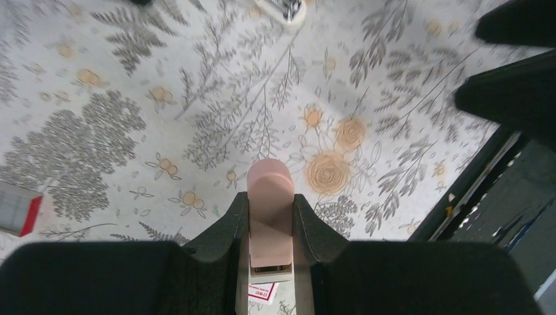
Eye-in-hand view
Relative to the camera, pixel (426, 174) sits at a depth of 27 cm.
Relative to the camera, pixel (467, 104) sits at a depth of 12 cm.
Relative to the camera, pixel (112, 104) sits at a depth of 24 cm.
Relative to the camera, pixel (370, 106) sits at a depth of 26 cm.
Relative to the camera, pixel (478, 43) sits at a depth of 26 cm.
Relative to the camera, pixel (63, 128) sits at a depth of 23 cm.
